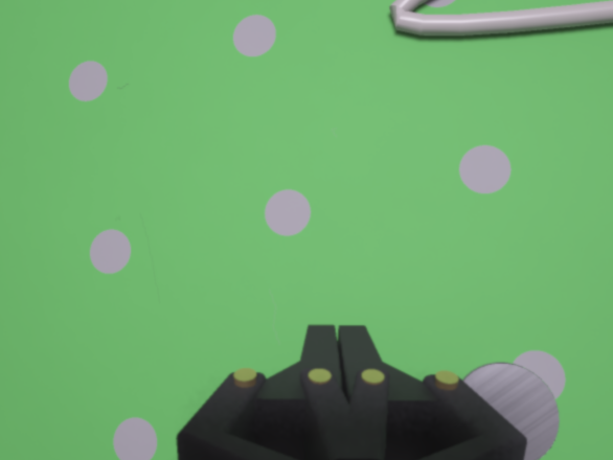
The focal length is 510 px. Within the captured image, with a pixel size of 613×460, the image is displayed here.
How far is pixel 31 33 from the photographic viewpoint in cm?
16.8

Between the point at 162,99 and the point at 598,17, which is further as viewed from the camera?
the point at 162,99

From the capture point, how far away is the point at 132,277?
0.499ft

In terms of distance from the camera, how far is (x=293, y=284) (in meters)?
0.14

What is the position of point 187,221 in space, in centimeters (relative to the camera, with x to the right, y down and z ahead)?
(-3.6, -0.3, 15.1)

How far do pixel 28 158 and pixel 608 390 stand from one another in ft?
0.59

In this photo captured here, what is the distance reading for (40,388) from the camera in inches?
6.02

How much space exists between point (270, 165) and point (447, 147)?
0.166ft

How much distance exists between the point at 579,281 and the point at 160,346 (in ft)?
0.38

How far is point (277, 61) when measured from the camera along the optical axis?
0.15m

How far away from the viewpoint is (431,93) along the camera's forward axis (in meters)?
0.14

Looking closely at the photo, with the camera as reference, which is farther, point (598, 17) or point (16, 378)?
point (16, 378)

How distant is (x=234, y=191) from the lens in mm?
150

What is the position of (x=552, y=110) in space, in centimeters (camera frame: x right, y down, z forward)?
(6.7, -3.3, 13.8)

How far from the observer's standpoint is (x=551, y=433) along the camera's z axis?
0.13m

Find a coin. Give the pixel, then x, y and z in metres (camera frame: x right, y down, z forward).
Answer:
(519, 403), at (0.054, 0.044, 0.129)

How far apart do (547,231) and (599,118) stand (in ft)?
0.11
